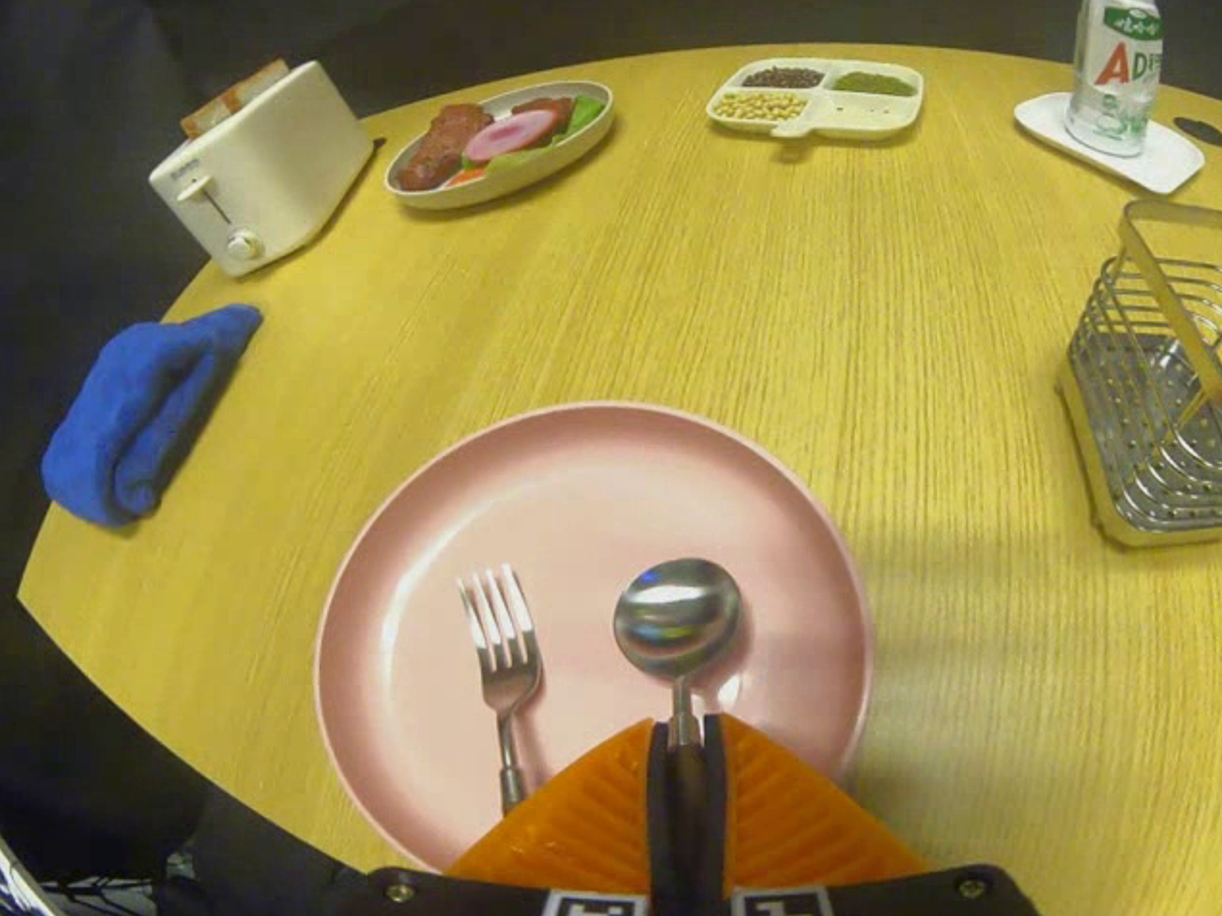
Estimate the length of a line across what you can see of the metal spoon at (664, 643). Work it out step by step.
Actual size ≈ 2.9 cm
Opposite edges: (614, 626), (713, 660)
Apparent size = √((713 - 614)² + (660 - 626)²) = 105 px
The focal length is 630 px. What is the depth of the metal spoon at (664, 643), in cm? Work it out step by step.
Depth = focal length · actual size / apparent size = 630 · 2.9 / 105 = 17.4 cm
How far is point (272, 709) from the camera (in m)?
0.205
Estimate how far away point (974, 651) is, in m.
0.173
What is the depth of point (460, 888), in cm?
6.5
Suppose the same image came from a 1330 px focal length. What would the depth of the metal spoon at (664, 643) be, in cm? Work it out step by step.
Depth = focal length · actual size / apparent size = 1330 · 2.9 / 105 = 36.7 cm
